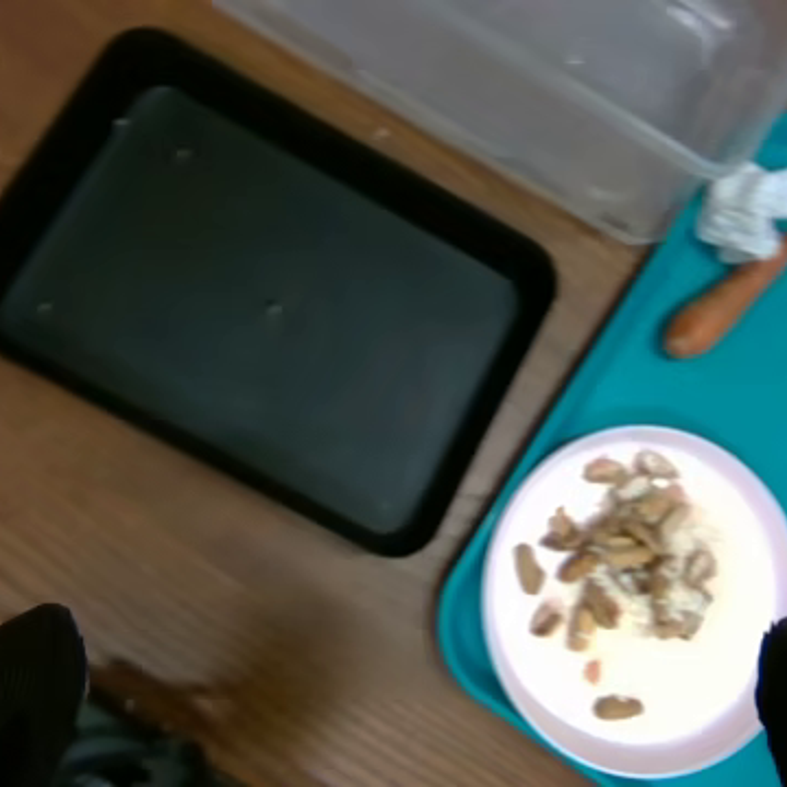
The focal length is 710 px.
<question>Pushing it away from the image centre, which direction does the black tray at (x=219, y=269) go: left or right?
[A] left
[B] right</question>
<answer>[A] left</answer>
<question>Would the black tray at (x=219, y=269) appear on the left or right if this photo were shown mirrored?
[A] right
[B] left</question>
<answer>[A] right</answer>
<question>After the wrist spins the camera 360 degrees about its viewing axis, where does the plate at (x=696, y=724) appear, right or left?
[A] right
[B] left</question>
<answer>[A] right</answer>
